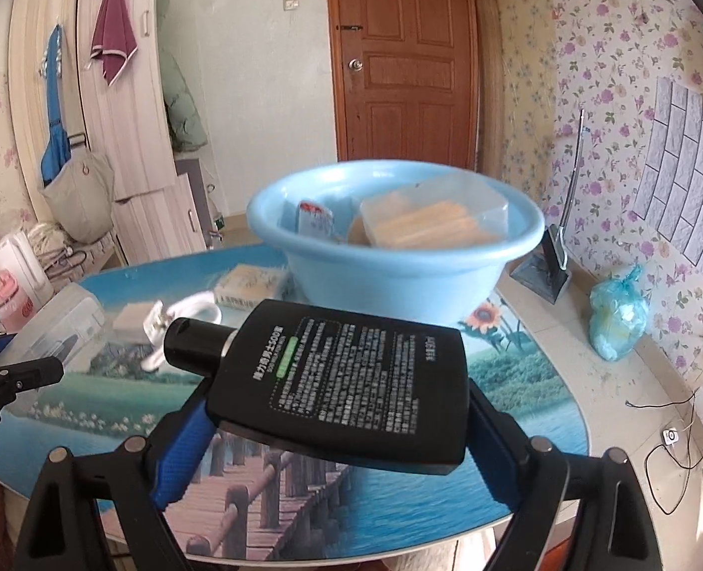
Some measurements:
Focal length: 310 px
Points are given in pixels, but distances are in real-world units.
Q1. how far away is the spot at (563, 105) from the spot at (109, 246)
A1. The estimated distance from the spot at (563, 105) to the spot at (109, 246) is 200.1 cm.

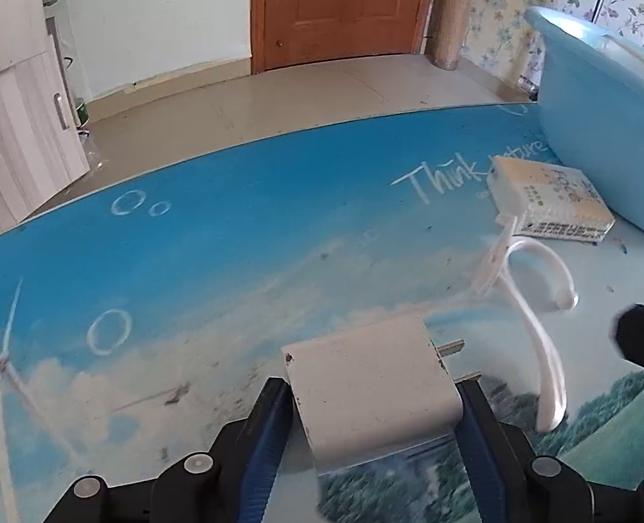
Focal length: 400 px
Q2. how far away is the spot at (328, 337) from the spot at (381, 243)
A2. The estimated distance from the spot at (328, 337) to the spot at (381, 243) is 7.2 cm.

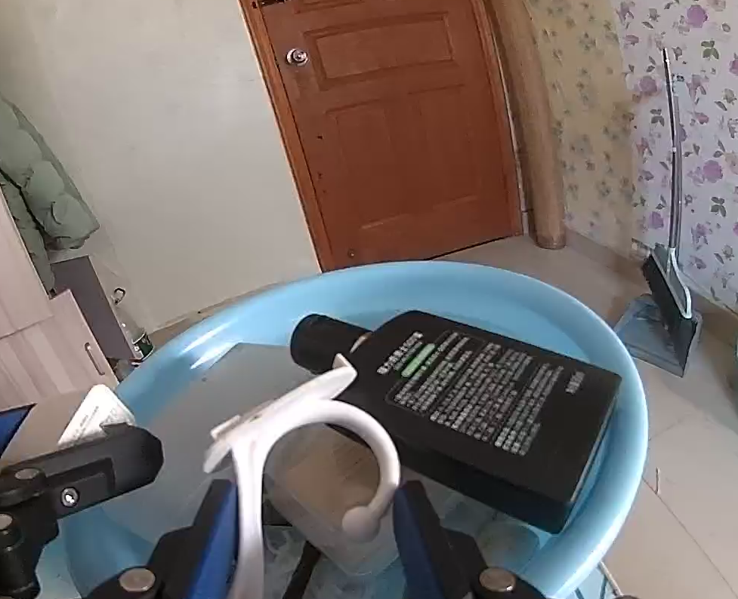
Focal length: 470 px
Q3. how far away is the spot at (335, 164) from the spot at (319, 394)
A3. The estimated distance from the spot at (335, 164) to the spot at (319, 394) is 157.5 cm.

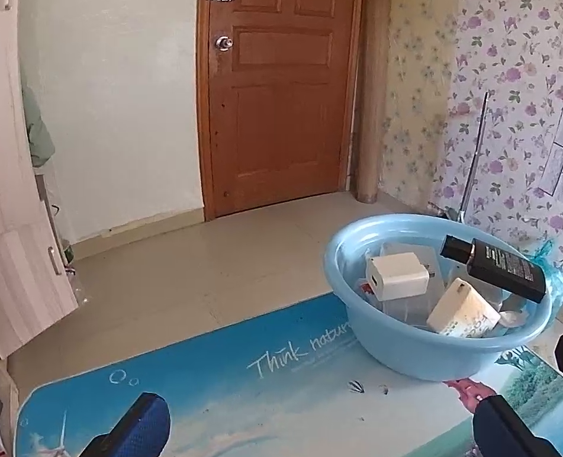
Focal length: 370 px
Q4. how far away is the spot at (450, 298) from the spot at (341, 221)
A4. The estimated distance from the spot at (450, 298) to the spot at (341, 221) is 160.9 cm.

